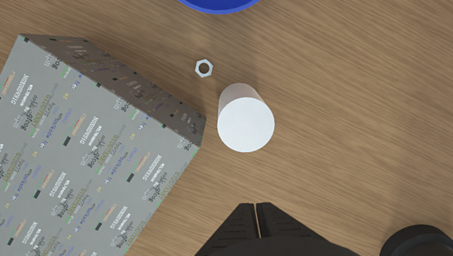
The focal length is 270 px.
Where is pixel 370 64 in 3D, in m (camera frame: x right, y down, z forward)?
(0.148, -0.066, 0.281)

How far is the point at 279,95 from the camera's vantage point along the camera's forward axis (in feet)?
0.95

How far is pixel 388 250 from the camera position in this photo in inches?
13.20

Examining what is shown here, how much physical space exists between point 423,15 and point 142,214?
32.2 cm

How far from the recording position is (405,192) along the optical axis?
0.32 meters

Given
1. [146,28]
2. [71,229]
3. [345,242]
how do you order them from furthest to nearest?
[345,242], [146,28], [71,229]

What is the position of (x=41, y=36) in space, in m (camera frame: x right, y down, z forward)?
(-0.137, -0.068, 0.203)

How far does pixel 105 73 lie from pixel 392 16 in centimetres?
27.2

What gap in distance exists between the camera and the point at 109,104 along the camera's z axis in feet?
0.65

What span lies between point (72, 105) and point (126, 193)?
0.256 ft

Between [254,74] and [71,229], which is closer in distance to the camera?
[71,229]

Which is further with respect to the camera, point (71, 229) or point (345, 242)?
point (345, 242)

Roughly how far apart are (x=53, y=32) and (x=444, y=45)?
1.276 ft

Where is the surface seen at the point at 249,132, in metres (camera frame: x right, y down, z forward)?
(0.018, 0.004, 0.210)

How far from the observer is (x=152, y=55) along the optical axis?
0.28m

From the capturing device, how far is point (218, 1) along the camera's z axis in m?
0.25

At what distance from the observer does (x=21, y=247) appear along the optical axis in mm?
231

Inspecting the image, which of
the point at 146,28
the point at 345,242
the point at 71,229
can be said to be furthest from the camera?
the point at 345,242

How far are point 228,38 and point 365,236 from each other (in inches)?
11.41

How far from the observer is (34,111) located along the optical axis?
0.20 meters

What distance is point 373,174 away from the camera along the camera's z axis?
0.32m

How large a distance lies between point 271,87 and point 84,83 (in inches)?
6.86
